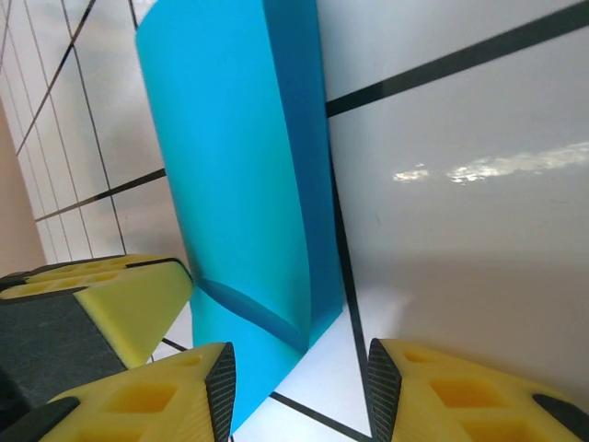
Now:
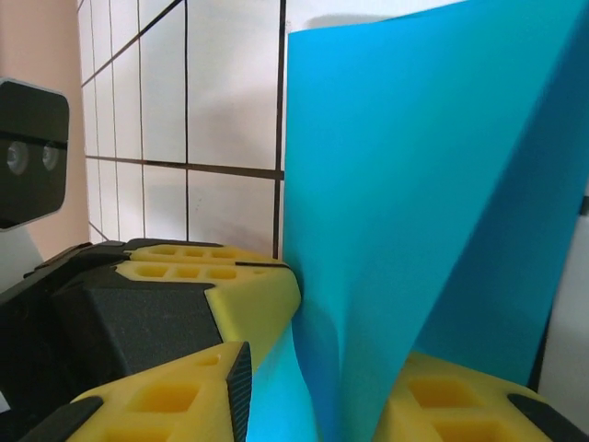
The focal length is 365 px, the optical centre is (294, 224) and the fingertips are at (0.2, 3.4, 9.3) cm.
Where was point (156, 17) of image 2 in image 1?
[58, 70]
